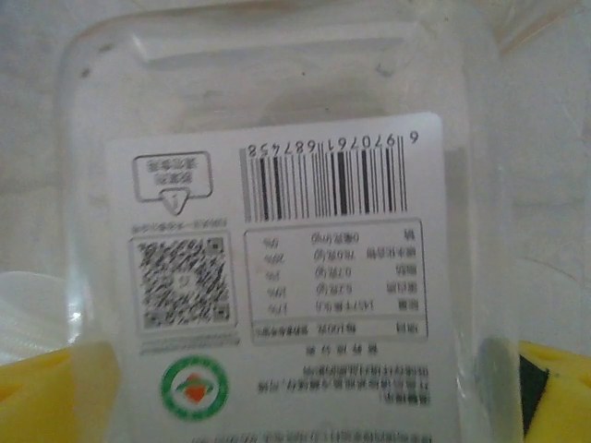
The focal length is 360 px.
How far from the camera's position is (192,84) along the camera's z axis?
0.388 ft

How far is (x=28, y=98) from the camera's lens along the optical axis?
122 millimetres

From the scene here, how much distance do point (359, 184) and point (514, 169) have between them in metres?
0.049

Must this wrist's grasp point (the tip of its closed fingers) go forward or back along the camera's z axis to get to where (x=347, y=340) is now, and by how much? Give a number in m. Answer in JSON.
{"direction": "forward", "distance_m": 0.023}

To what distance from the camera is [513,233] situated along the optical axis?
11.3 cm

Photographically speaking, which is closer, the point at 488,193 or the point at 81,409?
the point at 81,409

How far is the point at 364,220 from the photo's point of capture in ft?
0.380

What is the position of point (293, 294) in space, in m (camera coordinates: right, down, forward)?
(0.001, 0.023, 0.118)

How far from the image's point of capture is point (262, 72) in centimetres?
11.7

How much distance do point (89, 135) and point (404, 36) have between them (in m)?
0.108

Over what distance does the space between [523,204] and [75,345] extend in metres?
0.154

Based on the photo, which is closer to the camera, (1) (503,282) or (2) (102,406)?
(2) (102,406)

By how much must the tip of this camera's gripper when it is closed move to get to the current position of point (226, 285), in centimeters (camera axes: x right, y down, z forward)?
(-2.3, -1.4, 2.6)

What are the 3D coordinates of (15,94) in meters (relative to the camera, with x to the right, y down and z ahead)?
(-0.094, -0.044, 0.122)

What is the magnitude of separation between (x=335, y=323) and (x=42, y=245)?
0.102 metres

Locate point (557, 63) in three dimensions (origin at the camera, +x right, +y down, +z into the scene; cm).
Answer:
(8.2, -4.9, 11.1)

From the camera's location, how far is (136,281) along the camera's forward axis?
12.1 cm

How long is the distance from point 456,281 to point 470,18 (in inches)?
3.26

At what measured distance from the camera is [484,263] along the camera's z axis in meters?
0.114

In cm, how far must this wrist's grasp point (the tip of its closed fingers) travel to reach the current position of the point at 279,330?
2.5

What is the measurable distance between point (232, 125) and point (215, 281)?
0.167 feet

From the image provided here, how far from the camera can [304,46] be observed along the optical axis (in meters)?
0.116

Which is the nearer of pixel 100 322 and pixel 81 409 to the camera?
pixel 81 409

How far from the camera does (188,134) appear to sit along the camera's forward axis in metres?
0.119

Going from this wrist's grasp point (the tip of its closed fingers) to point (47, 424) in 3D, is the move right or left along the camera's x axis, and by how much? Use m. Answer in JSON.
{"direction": "left", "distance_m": 0.048}
